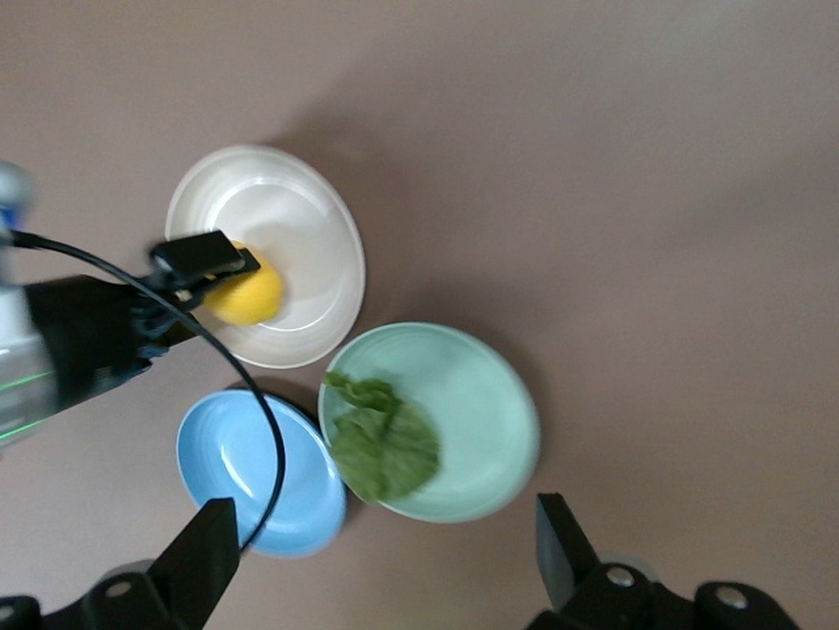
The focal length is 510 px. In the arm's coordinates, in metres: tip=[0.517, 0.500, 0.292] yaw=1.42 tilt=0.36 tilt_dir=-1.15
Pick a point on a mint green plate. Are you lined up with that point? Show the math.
Mint green plate: pixel (476, 400)
Spot straight below the gripper: (510, 287)
Gap right in the picture ≈ -0.022 m
Gap up in the picture ≈ -0.097 m
Picture right, in the arm's axes = (cos(yaw), sin(yaw)) = (cos(1.42), sin(1.42)) = (0.150, 0.989)
Picture up, in the arm's axes = (-sin(yaw), cos(yaw)) = (-0.989, 0.150)
Move = gap right * picture right + gap up * picture up = -0.022 * (0.150, 0.989) + (-0.097) * (-0.989, 0.150) = (0.093, -0.036) m
New position = tip + move = (0.517, 0.500) + (0.093, -0.036) = (0.610, 0.464) m
Distance to move = sqrt(0.093^2 + (-0.036)^2) = 0.100 m
Lined up (within 0.02 m)? 0.100 >= 0.02, so no
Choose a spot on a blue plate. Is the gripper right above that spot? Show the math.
Blue plate: pixel (226, 442)
Spot straight below the gripper: (510, 287)
Gap right in the picture ≈ -0.295 m
Gap up in the picture ≈ -0.187 m
Picture right, in the arm's axes = (cos(yaw), sin(yaw)) = (cos(1.42), sin(1.42)) = (0.150, 0.989)
Picture up, in the arm's axes = (-sin(yaw), cos(yaw)) = (-0.989, 0.150)
Move = gap right * picture right + gap up * picture up = -0.295 * (0.150, 0.989) + (-0.187) * (-0.989, 0.150) = (0.141, -0.320) m
New position = tip + move = (0.517, 0.500) + (0.141, -0.320) = (0.658, 0.180) m
Distance to move = sqrt(0.141^2 + (-0.320)^2) = 0.350 m
Lined up (within 0.02 m)? 0.350 >= 0.02, so no
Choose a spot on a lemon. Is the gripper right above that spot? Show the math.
Lemon: pixel (245, 301)
Spot straight below the gripper: (510, 287)
Gap right in the picture ≈ -0.208 m
Gap up in the picture ≈ -0.007 m
Picture right, in the arm's axes = (cos(yaw), sin(yaw)) = (cos(1.42), sin(1.42)) = (0.150, 0.989)
Picture up, in the arm's axes = (-sin(yaw), cos(yaw)) = (-0.989, 0.150)
Move = gap right * picture right + gap up * picture up = -0.208 * (0.150, 0.989) + (-0.007) * (-0.989, 0.150) = (-0.024, -0.207) m
New position = tip + move = (0.517, 0.500) + (-0.024, -0.207) = (0.493, 0.293) m
Distance to move = sqrt((-0.024)^2 + (-0.207)^2) = 0.208 m
Lined up (within 0.02 m)? 0.208 >= 0.02, so no
